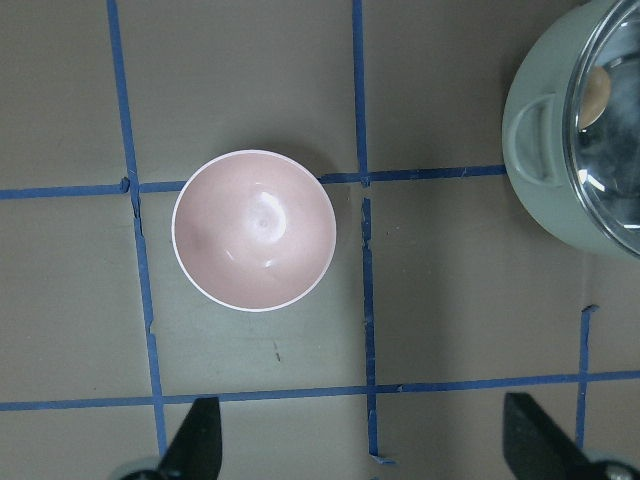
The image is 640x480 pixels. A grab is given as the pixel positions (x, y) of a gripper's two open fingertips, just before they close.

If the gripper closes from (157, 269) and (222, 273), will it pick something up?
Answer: No

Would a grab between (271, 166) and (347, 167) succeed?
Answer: No

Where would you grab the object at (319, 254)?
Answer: [[268, 218], [341, 225]]

